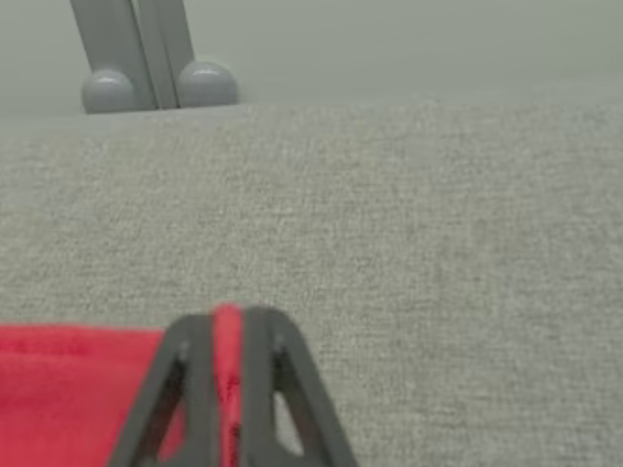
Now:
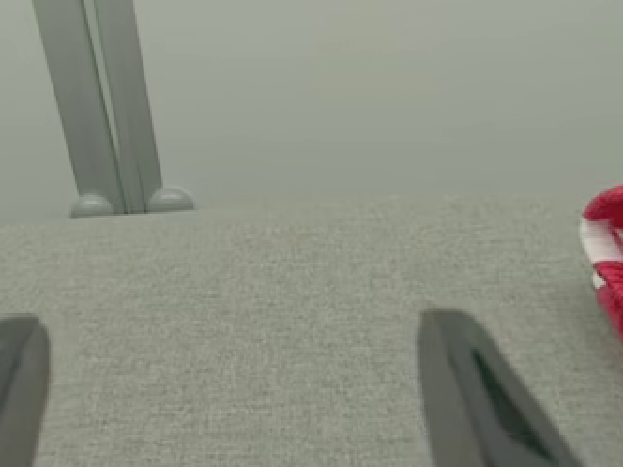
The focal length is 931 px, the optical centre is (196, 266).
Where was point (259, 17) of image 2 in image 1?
out of view
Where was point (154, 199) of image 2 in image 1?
[186, 77]
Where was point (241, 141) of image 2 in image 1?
out of view
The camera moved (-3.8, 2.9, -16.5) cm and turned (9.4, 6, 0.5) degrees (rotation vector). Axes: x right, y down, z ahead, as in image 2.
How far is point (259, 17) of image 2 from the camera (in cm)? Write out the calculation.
Match in image 1: out of view, so can't triangulate
Estimated depth ≈ 70.6 cm
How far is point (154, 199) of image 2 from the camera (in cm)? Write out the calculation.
Match in image 1: (186, 77)
Lens distortion: small
Without the rotation = (186, 77) rotated by (-9.4, -6, -0.5) degrees = (88, 232)
Shift in x = 88 - 154 = -66 px
Pixels from centre = 88 - 196 = -108 px
Depth = (focal length × move right - pixels from centre × move ahead) / shift = (931 × (-3.8) - (-108) × (-16.5)) / (-66) = (-3537.8 - 1782) / (-66) = -5319.8 / (-66) = 80.6 cm
